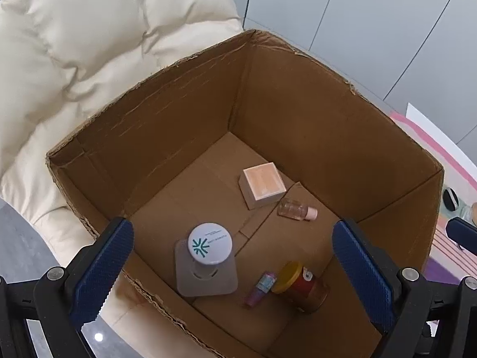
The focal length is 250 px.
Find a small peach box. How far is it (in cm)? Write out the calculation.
Location: (261, 183)
Endpoints: (256, 166), (267, 203)
Apparent size = √((267 − 256)² + (203 − 166)²) = 39 px
True size ≈ 5.8 cm
Depth = focal length × true size ÷ apparent size = 250 × 5.8 ÷ 39 = 37.2 cm
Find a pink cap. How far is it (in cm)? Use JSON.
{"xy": [311, 213], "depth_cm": 38.0}
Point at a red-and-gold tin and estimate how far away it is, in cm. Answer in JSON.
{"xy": [302, 286], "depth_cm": 28.6}
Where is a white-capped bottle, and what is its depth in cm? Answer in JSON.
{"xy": [210, 248], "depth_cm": 30.3}
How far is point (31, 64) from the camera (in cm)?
22.4
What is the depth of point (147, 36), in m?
0.376
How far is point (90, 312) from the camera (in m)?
0.063
